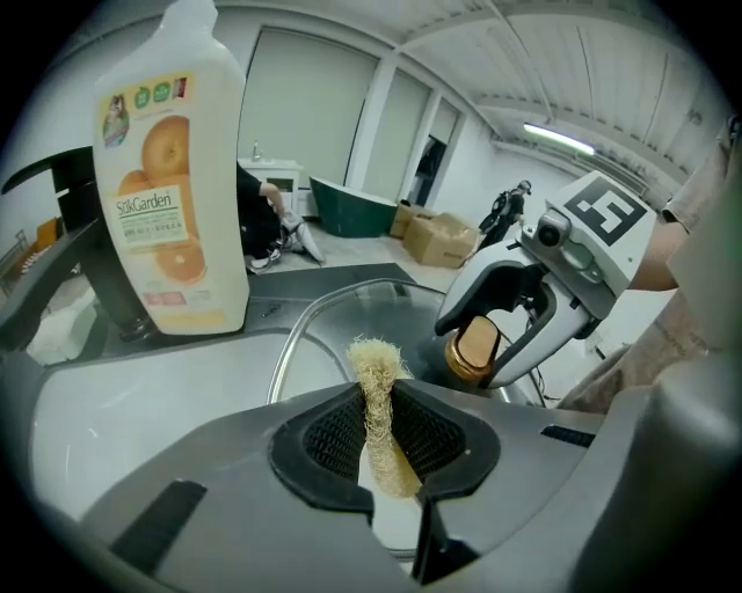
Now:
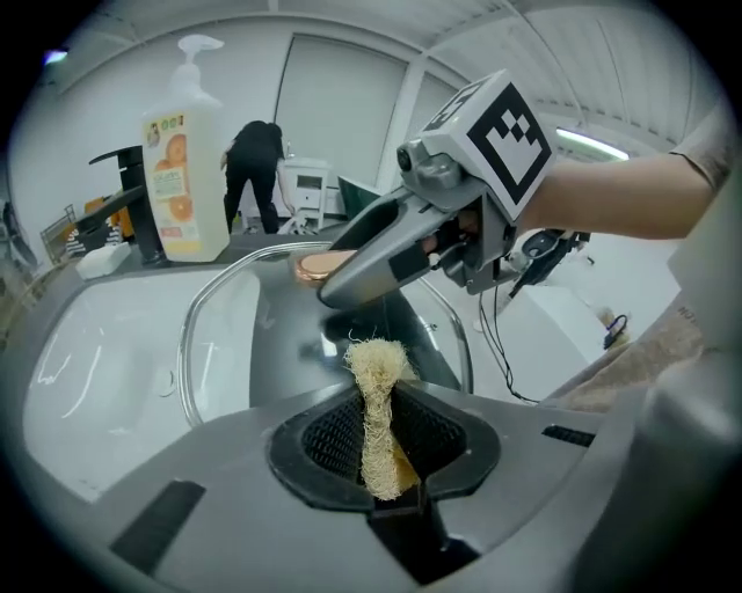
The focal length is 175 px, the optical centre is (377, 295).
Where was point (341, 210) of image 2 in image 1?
[313, 211]
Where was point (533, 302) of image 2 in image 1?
hidden
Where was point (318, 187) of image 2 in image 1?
[289, 189]
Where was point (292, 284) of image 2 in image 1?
hidden
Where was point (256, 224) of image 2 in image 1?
hidden
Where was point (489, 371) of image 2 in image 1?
hidden
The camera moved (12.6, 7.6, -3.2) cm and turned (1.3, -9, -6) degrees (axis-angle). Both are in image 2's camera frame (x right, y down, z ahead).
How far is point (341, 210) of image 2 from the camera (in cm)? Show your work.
Same point in image 1: (313, 211)
Lens distortion: too large to triangulate
Depth: about 253.2 cm
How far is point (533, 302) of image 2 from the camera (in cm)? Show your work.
Same point in image 1: hidden, so can't triangulate
Depth: about 89.7 cm
